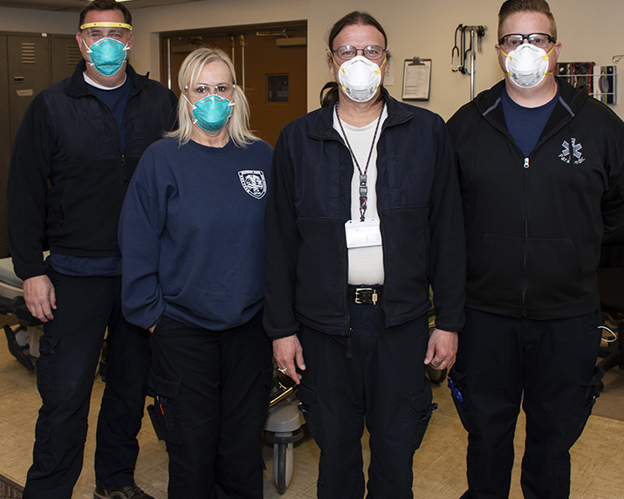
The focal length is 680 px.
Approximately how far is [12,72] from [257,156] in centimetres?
485

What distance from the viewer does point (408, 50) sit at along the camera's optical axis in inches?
216

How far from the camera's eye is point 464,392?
2.08 m

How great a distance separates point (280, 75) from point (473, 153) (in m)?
4.73

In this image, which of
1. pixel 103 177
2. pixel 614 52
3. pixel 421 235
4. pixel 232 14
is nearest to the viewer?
pixel 421 235

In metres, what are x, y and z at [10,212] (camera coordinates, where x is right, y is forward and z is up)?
(-0.97, 2.19, 0.12)

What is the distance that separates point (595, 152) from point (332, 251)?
80 centimetres

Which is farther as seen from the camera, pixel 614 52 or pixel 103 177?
pixel 614 52

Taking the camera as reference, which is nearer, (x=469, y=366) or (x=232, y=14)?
(x=469, y=366)

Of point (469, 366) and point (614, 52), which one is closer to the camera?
point (469, 366)

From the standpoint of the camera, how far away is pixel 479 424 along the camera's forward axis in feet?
6.76

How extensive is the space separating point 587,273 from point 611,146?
0.37 meters

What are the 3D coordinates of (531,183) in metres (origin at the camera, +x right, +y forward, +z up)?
(0.62, 1.91, 0.19)

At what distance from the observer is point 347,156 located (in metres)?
1.83

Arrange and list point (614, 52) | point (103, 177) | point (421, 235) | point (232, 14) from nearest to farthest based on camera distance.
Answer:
point (421, 235) → point (103, 177) → point (614, 52) → point (232, 14)

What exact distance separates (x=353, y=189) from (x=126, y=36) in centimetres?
102

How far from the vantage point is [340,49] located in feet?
6.18

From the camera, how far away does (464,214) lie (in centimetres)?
203

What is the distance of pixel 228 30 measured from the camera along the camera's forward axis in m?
6.61

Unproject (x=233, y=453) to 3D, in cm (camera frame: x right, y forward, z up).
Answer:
(-24, 211, -63)

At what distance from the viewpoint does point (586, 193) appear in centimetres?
192

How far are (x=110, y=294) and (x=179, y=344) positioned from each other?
16.0 inches

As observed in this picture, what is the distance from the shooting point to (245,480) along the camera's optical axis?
215 cm
